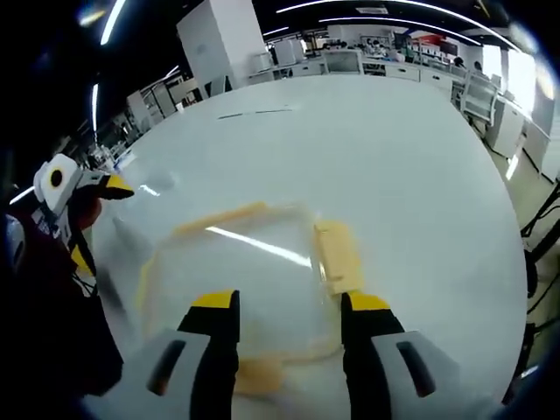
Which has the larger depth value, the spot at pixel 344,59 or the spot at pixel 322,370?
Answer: spot at pixel 344,59
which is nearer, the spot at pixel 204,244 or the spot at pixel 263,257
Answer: spot at pixel 263,257
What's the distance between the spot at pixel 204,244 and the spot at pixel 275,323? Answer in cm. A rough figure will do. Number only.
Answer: 12
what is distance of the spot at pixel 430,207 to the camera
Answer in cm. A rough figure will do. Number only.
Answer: 15
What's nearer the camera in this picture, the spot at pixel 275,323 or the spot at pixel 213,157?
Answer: spot at pixel 275,323
